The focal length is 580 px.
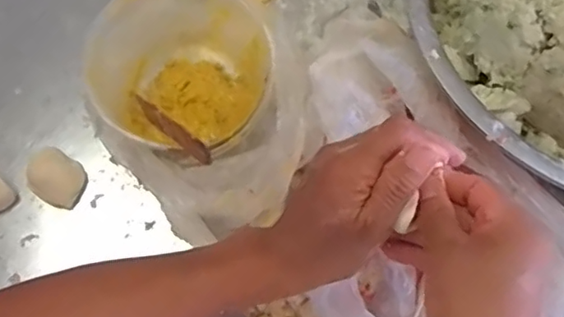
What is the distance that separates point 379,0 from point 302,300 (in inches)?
12.89

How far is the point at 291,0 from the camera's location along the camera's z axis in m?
0.615

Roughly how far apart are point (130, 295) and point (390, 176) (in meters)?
0.180

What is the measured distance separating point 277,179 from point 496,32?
0.228 meters

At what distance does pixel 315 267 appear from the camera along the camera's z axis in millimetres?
389

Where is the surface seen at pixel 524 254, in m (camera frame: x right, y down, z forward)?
(0.134, 0.053, 0.329)

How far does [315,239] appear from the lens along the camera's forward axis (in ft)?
1.253

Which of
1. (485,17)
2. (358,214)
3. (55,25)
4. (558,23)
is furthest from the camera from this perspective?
(55,25)

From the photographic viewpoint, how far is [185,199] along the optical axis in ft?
1.519

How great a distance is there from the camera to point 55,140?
56.2 cm

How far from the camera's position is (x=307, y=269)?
391 millimetres

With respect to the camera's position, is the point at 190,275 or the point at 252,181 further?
the point at 252,181

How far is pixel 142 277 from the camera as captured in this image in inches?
15.05

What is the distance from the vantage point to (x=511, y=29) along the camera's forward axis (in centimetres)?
48.5

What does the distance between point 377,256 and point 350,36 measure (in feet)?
0.619

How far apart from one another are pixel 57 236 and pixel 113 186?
6.5 cm

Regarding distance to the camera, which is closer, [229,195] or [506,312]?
[506,312]

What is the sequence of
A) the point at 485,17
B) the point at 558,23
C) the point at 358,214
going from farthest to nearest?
the point at 485,17, the point at 558,23, the point at 358,214

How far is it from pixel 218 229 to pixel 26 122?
9.79 inches

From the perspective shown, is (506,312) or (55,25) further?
(55,25)

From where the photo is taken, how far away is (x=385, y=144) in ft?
1.202

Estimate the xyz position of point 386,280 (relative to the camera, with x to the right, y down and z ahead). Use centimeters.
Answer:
(8.7, 10.1, 49.1)

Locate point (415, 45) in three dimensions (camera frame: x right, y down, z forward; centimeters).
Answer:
(11.1, -9.4, 47.8)
